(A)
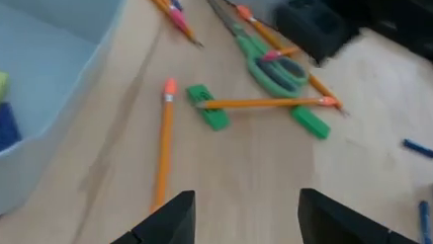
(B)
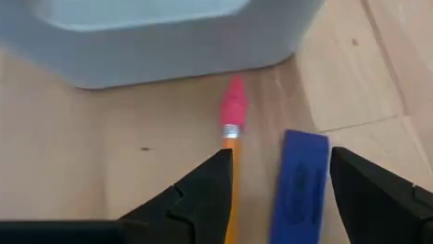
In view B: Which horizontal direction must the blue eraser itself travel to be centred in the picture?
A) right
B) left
B) left
